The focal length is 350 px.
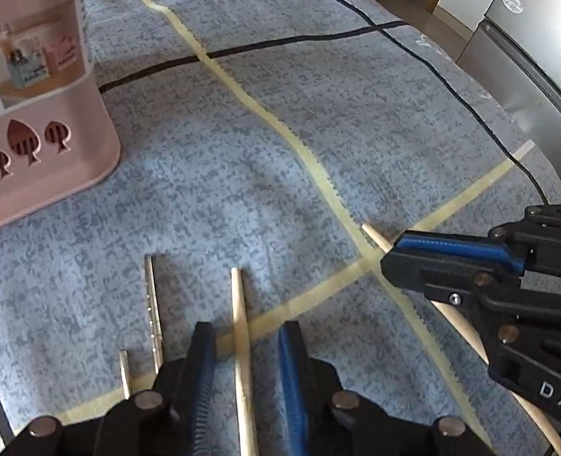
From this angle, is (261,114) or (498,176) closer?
(261,114)

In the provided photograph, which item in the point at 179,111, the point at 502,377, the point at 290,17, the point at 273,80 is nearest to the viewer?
the point at 502,377

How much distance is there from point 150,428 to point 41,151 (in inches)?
4.43

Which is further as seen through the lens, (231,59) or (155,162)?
(231,59)

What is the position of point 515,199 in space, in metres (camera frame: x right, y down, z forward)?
(0.159, -0.020, 0.199)

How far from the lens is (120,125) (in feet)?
0.53

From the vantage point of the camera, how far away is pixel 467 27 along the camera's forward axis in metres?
2.07

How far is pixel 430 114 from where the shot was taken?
0.22 m

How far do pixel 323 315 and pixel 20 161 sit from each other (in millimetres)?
138

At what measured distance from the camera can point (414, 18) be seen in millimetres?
2047

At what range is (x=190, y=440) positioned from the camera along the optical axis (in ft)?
0.22

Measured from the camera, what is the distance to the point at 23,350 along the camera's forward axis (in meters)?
0.10

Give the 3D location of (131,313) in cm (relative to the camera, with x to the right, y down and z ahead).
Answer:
(-5.5, 3.2, 12.0)

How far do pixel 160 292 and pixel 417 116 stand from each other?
18.8 centimetres

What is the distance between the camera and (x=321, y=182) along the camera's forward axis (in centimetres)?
16.6

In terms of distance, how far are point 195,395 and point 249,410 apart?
0.04 m

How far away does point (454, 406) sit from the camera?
128 millimetres
